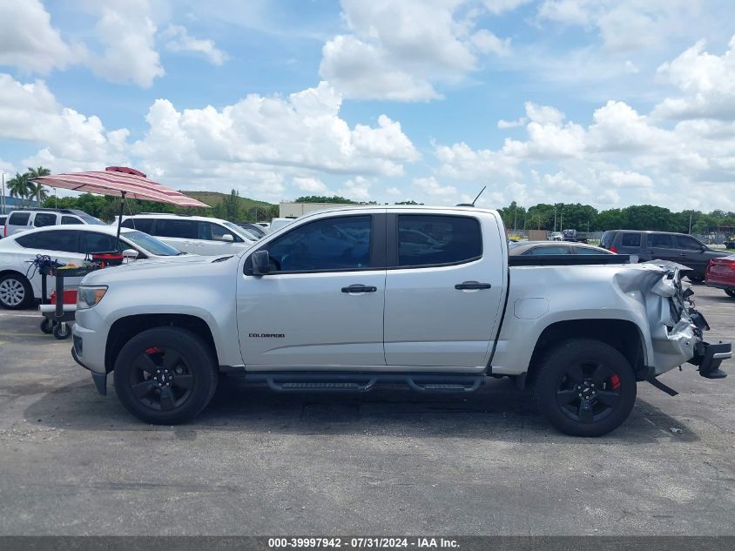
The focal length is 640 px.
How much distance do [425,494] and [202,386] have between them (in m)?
2.16

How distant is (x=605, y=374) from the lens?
5315 millimetres

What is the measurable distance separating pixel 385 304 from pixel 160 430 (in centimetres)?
217

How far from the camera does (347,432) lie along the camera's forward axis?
5426 millimetres

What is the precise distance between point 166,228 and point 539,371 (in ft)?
41.5

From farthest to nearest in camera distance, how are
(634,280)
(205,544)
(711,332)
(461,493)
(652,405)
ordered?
(711,332)
(652,405)
(634,280)
(461,493)
(205,544)

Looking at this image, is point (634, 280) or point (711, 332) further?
point (711, 332)

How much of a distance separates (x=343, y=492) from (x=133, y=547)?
1350 mm

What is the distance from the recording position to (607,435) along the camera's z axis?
17.9 ft

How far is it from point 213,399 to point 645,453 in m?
3.92

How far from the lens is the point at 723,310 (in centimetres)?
1417

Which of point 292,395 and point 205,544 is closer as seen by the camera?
point 205,544

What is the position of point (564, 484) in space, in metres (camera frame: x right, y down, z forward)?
(1.38, 1.46, 4.46)

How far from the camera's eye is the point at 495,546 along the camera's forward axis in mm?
3613

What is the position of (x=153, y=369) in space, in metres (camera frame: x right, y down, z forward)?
(-1.81, 0.79, 5.38)

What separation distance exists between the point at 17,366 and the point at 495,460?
5680 mm

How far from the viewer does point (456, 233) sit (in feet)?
18.0

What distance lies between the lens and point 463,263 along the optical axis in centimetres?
536

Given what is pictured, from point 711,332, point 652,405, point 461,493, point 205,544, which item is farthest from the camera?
point 711,332

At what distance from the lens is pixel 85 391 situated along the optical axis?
253 inches

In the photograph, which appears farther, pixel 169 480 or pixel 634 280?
pixel 634 280

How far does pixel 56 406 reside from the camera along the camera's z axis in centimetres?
592

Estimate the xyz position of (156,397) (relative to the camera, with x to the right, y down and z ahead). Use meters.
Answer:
(-1.81, 1.04, 5.46)
